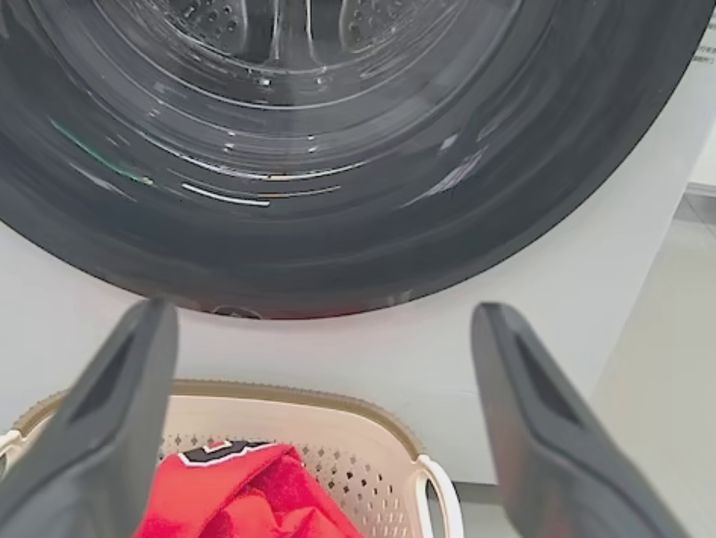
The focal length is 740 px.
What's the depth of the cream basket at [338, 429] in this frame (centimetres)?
~54.5 cm

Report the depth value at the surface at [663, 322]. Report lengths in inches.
~41.4 in

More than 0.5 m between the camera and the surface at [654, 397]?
yes

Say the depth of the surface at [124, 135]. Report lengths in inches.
~17.0 in

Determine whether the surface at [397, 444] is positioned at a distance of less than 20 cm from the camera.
no

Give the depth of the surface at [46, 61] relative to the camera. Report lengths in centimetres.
~41.3 cm

